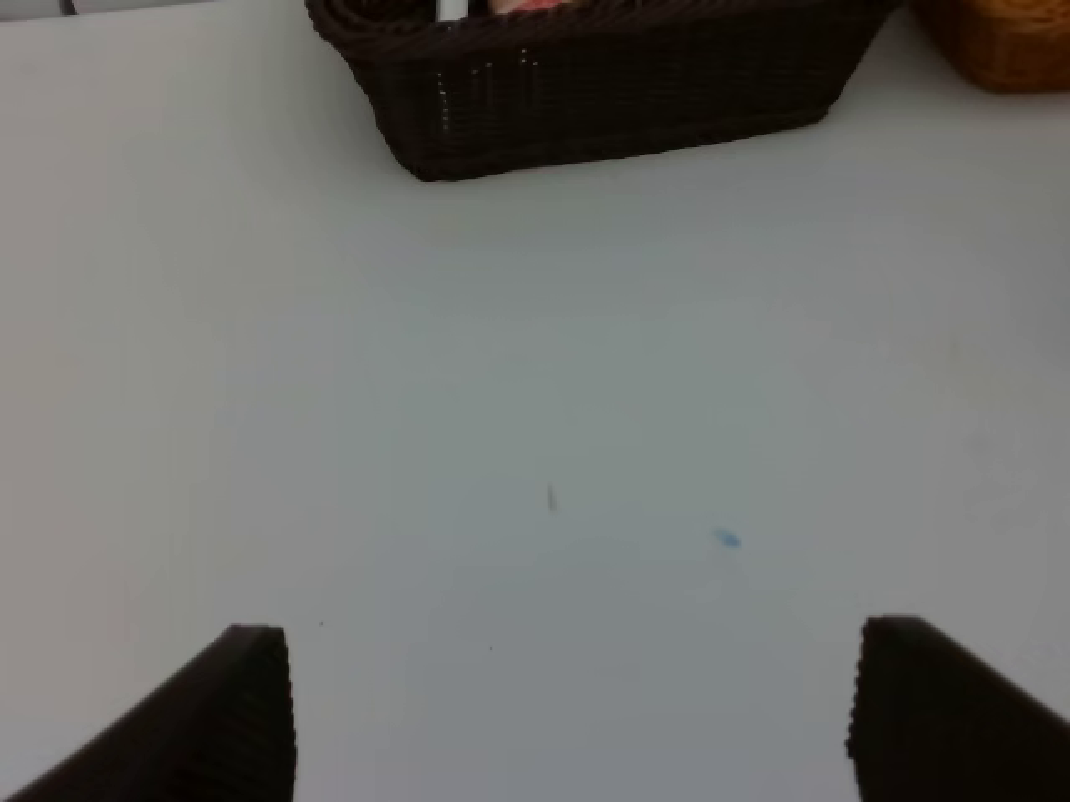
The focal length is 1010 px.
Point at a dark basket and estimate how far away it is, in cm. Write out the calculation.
Pixel: (601, 92)
Opposite edges: (363, 91), (841, 91)
Size in pixels = 841 − 363 = 478 px
True size ≈ 25.0 cm
Depth = focal length × true size ÷ size in pixels = 1010 × 25.0 ÷ 478 = 52.8 cm
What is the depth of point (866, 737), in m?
0.119
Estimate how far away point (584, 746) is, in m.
0.362
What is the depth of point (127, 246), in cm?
50.9
